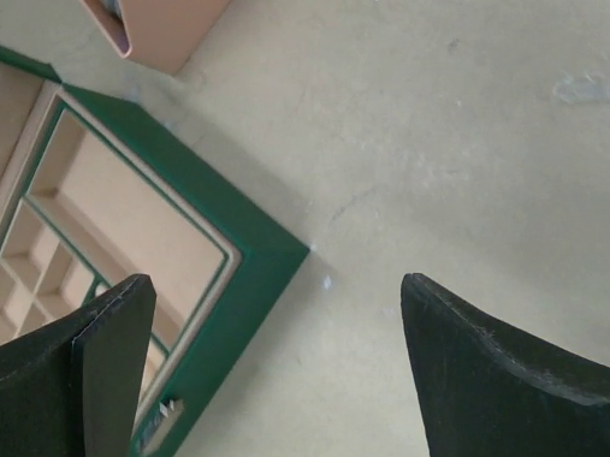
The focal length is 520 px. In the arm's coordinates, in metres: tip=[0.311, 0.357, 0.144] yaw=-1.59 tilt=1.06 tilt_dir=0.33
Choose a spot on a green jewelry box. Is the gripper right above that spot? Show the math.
Green jewelry box: at (89, 203)
Going straight down, the gripper lands at: (416, 275)
Error right in the picture ≈ -0.191 m
Error up in the picture ≈ 0.043 m
Picture right, in the arm's axes = (cos(yaw), sin(yaw)) = (cos(-1.59), sin(-1.59)) = (-0.019, -1.000)
Picture up, in the arm's axes = (-sin(yaw), cos(yaw)) = (1.000, -0.019)
Move = error right × picture right + error up × picture up = -0.191 × (-0.019, -1.000) + 0.043 × (1.000, -0.019) = (0.047, 0.190) m
Target = tip + move = (0.311, 0.357) + (0.047, 0.190) = (0.358, 0.547) m
Distance to move = √(0.047² + 0.190²) = 0.196 m
Lined up (within 0.02 m)? 0.196 ≥ 0.02, so no
